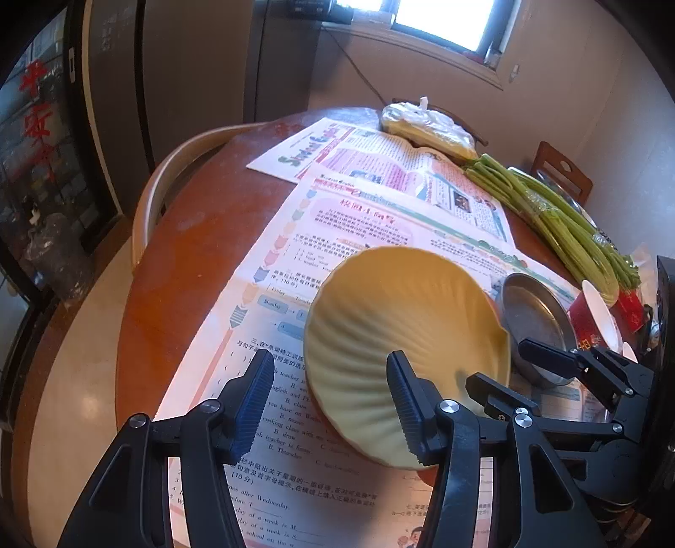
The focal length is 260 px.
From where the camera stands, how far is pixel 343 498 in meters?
0.12

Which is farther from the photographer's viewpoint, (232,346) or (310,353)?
(232,346)

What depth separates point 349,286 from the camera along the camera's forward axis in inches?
6.49

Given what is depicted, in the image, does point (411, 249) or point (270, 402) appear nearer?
point (270, 402)

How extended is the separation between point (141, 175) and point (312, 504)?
1.34 meters

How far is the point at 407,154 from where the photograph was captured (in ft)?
1.31

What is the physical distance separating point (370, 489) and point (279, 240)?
206 millimetres

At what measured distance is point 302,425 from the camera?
0.468 ft

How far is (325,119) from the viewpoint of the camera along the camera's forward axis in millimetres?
439

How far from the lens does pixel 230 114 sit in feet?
2.05

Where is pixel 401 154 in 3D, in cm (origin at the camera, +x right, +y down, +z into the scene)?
(11.6, -22.6, 38.6)

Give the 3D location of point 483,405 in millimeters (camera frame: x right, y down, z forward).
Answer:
(93, 72, 129)

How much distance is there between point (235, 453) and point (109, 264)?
59.05 inches

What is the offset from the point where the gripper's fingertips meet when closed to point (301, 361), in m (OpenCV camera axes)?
(-0.020, 0.013, 0.036)

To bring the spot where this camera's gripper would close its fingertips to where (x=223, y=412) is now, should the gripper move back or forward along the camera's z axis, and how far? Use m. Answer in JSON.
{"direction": "back", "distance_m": 0.055}

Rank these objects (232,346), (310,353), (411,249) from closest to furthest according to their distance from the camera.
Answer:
(310,353) < (232,346) < (411,249)

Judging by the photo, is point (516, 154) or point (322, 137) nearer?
point (322, 137)

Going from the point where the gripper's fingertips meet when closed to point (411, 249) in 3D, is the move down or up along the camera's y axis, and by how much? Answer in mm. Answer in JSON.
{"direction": "up", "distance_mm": 64}

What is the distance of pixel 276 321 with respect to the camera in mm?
179

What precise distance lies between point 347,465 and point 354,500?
0.96 inches

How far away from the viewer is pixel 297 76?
2.695 feet

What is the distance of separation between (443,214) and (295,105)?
1041 millimetres

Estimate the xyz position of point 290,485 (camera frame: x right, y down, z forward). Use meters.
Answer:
(-0.025, 0.115, 0.119)

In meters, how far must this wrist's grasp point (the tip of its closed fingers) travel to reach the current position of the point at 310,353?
0.01

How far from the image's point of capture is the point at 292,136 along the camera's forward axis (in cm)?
36.4

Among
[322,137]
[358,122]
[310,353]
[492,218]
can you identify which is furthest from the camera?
[358,122]

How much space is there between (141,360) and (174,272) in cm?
7.9
